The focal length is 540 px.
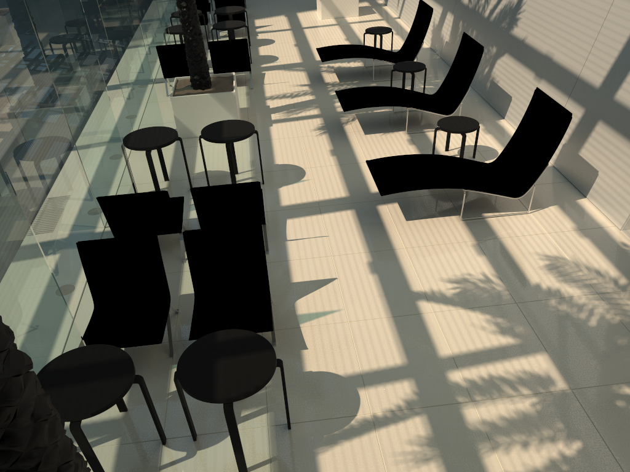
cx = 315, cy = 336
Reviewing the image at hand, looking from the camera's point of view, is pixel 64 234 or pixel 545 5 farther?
pixel 545 5

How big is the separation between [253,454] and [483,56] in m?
8.60

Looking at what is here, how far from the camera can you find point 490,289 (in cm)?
536

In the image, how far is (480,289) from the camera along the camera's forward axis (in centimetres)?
537

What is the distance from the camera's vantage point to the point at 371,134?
27.5 ft

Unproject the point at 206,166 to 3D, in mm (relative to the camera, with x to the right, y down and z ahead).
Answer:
(-1581, -2471, 7811)

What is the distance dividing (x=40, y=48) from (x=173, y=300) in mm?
2767

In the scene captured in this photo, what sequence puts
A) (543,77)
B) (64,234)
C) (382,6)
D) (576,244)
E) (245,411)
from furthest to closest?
(382,6) → (543,77) → (576,244) → (64,234) → (245,411)

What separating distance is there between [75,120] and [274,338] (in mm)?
3320

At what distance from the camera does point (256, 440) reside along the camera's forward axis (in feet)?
13.5

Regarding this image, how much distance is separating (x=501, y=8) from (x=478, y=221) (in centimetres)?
491

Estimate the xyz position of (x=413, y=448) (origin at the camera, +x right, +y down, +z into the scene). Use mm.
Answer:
(731, 840, 3996)

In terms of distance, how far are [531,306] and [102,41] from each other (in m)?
6.73

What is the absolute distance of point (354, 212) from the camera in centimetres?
662

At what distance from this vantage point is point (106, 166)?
612 centimetres

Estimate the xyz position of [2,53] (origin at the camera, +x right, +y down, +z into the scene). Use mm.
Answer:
(-2591, -2343, 4443)

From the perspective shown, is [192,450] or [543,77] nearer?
[192,450]

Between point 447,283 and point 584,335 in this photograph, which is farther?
point 447,283

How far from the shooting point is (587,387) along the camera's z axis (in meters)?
4.36

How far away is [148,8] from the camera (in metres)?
9.97

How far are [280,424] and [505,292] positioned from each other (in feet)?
8.77

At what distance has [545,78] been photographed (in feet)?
24.8

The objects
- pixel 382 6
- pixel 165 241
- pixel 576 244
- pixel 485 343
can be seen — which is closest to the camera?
pixel 485 343
